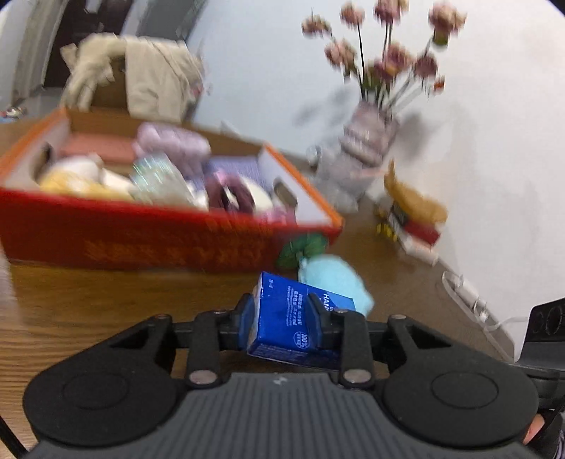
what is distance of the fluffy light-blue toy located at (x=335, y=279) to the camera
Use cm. Approximately 24.9 cm
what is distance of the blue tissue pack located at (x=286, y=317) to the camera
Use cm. Approximately 13.3 cm
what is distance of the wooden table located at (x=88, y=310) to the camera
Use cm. Approximately 14.7 cm
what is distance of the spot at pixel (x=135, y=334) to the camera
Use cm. Approximately 7.9 cm
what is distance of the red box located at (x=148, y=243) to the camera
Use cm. Approximately 18.1 cm
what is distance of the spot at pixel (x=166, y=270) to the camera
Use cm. Approximately 21.3 cm
